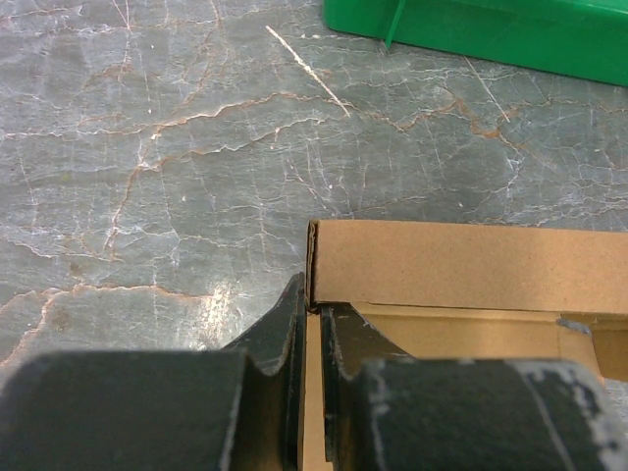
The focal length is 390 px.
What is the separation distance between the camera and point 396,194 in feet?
0.658

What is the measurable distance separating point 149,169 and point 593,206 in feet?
0.772

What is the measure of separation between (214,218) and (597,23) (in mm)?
191

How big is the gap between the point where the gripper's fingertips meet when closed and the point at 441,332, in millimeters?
75

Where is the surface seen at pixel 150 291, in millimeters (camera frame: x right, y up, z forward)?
(-82, -27, 184)

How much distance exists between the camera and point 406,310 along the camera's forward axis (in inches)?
7.25

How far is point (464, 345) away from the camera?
185 millimetres

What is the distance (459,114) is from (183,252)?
164 mm

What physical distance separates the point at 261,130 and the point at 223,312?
0.095m

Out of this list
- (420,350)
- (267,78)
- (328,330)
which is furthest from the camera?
(267,78)

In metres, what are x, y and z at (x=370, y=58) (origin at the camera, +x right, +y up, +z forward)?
(0.028, 0.099, 0.213)

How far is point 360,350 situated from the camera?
78 millimetres

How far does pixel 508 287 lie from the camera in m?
0.106

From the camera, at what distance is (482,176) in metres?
0.205

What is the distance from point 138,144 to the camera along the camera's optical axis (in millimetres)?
197

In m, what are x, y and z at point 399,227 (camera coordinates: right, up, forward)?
(0.023, 0.003, 0.111)

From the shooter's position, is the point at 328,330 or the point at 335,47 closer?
the point at 328,330

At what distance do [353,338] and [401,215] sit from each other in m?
0.122

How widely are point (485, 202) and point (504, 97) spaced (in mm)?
63

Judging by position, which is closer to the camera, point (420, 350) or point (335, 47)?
point (420, 350)

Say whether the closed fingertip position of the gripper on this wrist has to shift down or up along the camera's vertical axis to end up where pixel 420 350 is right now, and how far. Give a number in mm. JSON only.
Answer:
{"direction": "down", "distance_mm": 35}

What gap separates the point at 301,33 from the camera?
213 mm

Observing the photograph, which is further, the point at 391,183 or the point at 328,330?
the point at 391,183

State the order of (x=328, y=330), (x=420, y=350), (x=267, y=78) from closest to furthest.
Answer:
(x=328, y=330), (x=420, y=350), (x=267, y=78)

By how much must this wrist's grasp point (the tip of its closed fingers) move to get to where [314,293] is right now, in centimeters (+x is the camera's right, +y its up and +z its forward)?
(0.1, 0.4, -4.3)

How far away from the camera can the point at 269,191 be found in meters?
0.196

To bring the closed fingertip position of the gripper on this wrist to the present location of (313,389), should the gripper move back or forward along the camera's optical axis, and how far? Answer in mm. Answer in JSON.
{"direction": "forward", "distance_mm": 31}
